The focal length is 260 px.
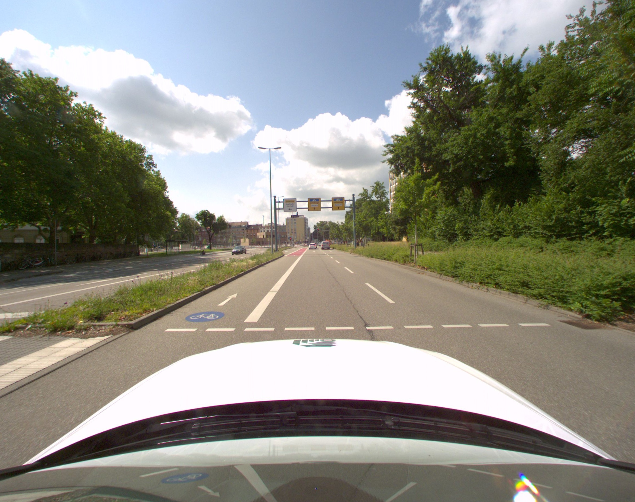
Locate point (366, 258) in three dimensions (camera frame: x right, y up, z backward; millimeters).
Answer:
(4090, -641, -22616)

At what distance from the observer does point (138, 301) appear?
5.89m

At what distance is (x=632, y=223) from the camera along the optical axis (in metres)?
10.8

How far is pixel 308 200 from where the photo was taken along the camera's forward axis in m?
35.2

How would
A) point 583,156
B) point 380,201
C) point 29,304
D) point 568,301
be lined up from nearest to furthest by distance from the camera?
1. point 568,301
2. point 29,304
3. point 583,156
4. point 380,201

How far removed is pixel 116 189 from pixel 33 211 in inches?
317

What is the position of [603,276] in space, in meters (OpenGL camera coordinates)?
(5.34, -0.46, -5.10)

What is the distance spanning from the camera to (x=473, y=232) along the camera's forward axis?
65.0 ft

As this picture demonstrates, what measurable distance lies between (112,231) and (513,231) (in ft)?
185

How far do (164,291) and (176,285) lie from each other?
1.56 m

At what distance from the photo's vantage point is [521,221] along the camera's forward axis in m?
16.2

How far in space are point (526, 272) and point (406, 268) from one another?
24.7ft

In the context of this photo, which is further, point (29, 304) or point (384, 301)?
point (29, 304)

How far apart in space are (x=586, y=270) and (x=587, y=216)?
9.82 meters

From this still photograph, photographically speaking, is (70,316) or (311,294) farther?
(311,294)

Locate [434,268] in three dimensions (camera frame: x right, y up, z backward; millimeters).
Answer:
(4670, -670, -10734)

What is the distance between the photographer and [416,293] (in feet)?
25.1

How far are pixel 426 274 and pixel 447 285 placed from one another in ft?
9.55

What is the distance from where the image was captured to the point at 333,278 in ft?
35.2

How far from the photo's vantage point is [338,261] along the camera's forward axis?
2022cm

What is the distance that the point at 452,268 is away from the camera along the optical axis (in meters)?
9.67

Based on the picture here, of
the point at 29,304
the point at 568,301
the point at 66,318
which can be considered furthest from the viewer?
the point at 29,304

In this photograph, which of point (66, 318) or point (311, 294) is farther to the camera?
point (311, 294)
